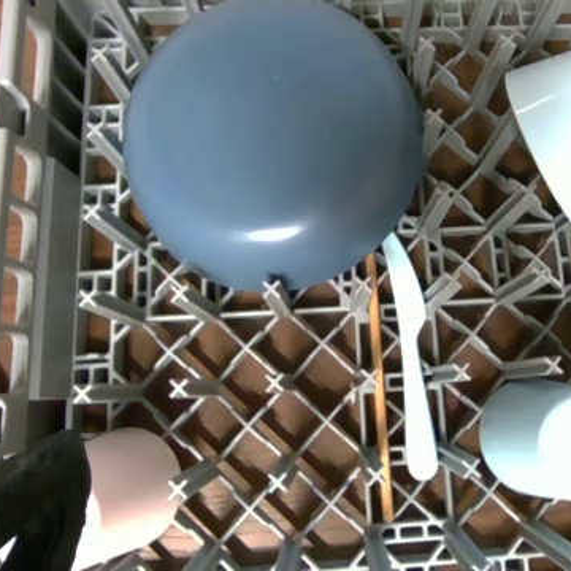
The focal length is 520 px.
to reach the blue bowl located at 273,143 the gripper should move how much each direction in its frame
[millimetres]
left by 48 millimetres, then up by 21 millimetres, then forward by 233 millimetres
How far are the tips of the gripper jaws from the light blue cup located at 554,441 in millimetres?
208 millimetres
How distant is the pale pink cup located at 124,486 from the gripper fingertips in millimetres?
239 millimetres
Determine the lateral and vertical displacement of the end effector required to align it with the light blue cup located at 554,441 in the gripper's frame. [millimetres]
right by 104 millimetres, then down by 115 millimetres
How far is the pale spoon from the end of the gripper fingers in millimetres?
257 millimetres
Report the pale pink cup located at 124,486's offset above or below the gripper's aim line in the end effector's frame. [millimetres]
down by 148 millimetres
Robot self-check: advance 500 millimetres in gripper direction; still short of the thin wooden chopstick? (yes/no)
no
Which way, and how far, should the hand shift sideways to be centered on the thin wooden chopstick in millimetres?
right by 15 millimetres
